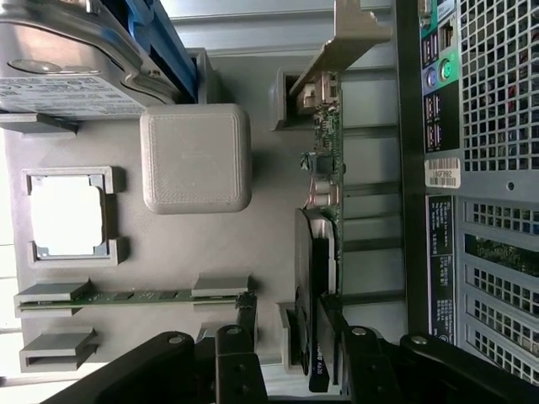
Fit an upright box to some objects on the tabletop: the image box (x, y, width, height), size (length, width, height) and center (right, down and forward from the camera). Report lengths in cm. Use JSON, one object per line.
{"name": "gray plastic holder", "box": [19, 327, 78, 46], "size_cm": [4.1, 1.8, 2.3], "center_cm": [-13.8, 9.8, 21.7]}

